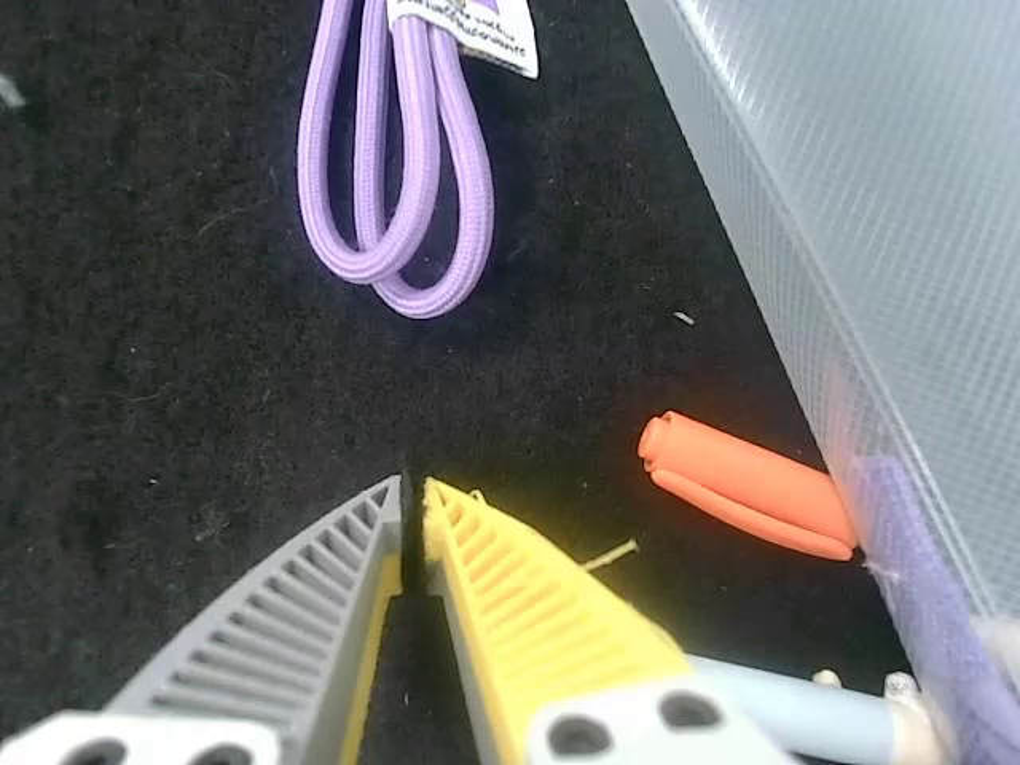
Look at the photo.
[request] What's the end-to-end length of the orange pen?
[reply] Best guess, 4.0 cm.
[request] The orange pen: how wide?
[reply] Just about 1.5 cm.
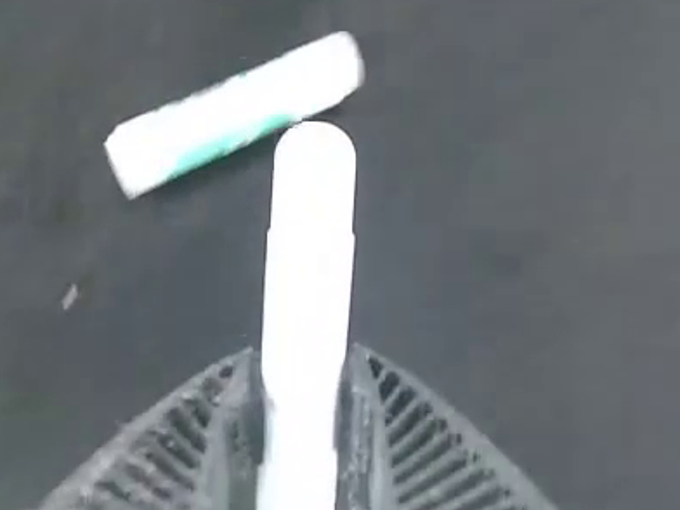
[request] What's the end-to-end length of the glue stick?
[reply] Best guess, 9.7 cm.
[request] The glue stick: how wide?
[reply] Just about 2.3 cm.
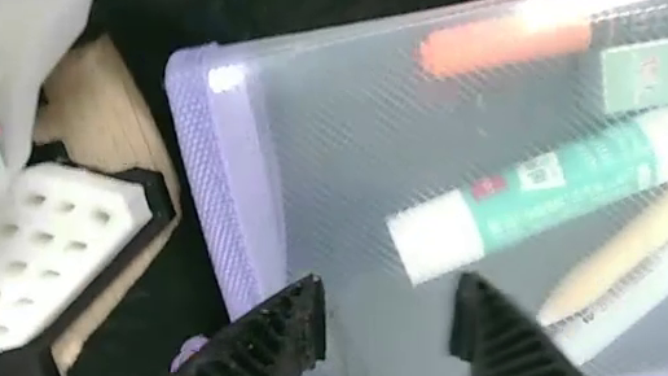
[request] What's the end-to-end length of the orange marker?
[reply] Best guess, 4.6 cm.
